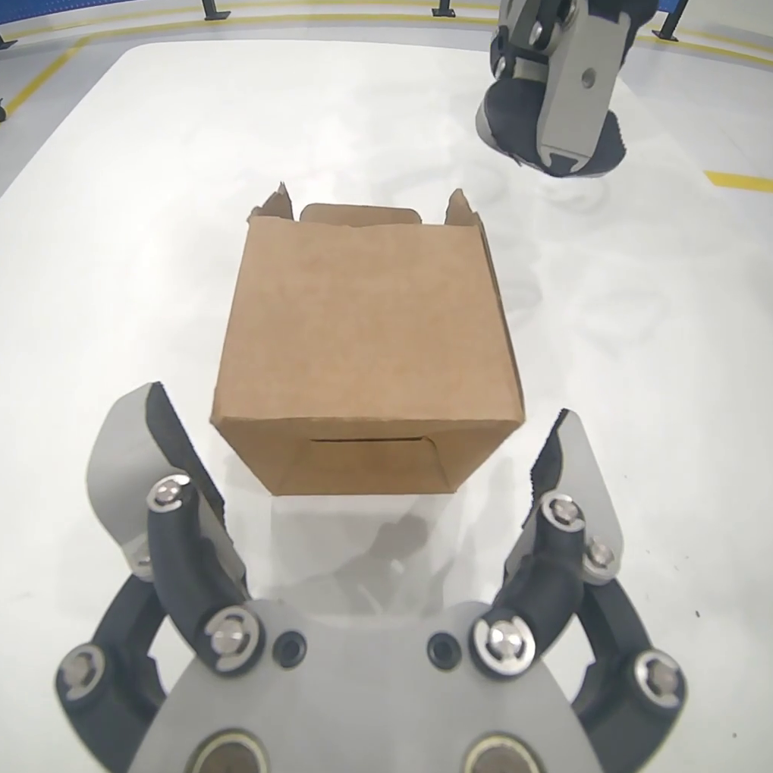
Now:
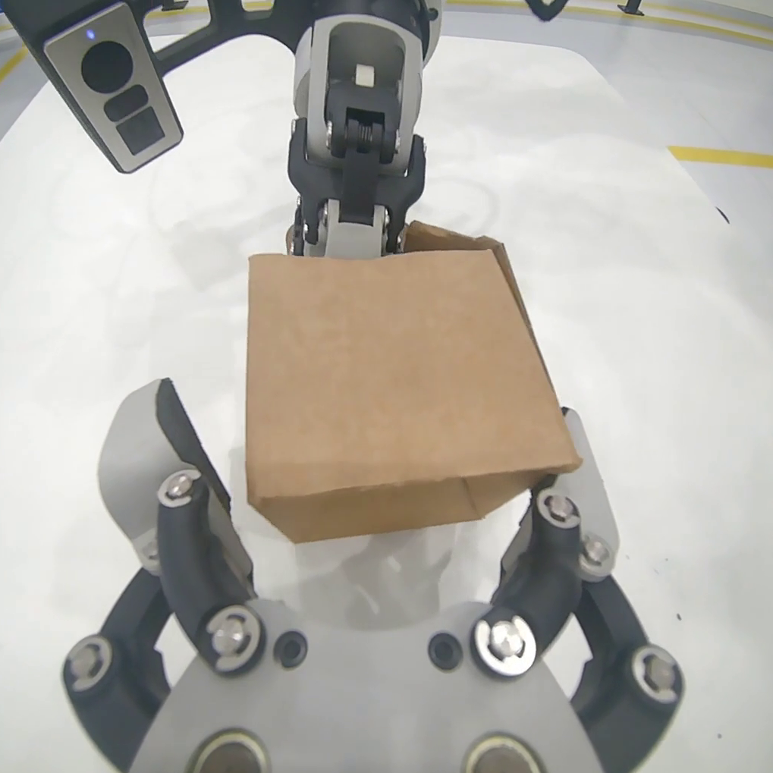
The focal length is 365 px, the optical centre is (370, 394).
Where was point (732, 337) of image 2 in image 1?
[758, 349]
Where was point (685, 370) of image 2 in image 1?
[711, 378]
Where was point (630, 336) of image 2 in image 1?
[657, 342]
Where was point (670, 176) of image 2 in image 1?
[700, 193]
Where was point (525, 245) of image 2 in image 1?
[555, 250]
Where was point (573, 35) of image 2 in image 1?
hidden
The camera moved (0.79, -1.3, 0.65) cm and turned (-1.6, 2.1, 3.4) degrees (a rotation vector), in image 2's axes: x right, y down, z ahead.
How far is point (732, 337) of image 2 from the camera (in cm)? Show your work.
Match in image 1: (758, 349)
Lens distortion: too large to triangulate
Depth: about 21.4 cm
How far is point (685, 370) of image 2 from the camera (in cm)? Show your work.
Match in image 1: (711, 378)
Lens distortion: too large to triangulate
Depth: about 20.0 cm
